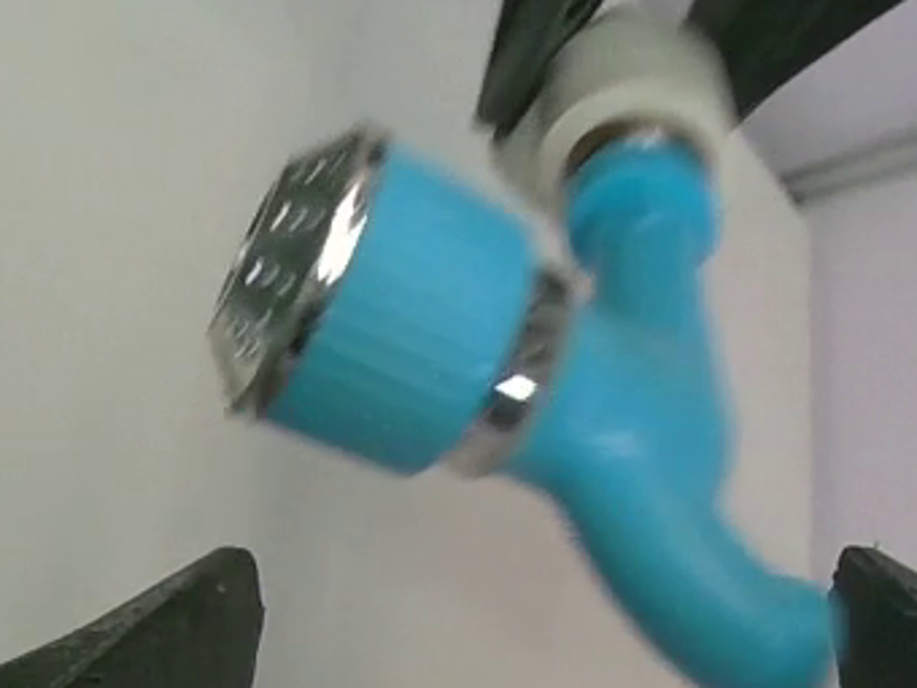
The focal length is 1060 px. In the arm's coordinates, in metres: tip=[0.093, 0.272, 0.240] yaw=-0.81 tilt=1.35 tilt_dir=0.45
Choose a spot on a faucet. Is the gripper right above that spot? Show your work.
Faucet: pixel (395, 327)
Going straight down, the gripper lands at: (542, 568)
Error right in the image ≈ -0.041 m
Error up in the image ≈ 0.020 m
Image right, in the arm's axes = (cos(yaw), sin(yaw)) = (cos(-0.81), sin(-0.81)) = (0.689, -0.724)
Image up, in the arm's axes = (-sin(yaw), cos(yaw)) = (0.724, 0.689)
Move = error right * image right + error up * image up = -0.041 * (0.689, -0.724) + 0.020 * (0.724, 0.689) = (-0.014, 0.043) m
Goal = tip + move = (0.093, 0.272) + (-0.014, 0.043) = (0.079, 0.315) m
Length of the move = sqrt((-0.014)^2 + 0.043^2) = 0.045 m
Lined up (within 0.02 m)? 0.045 >= 0.02, so no
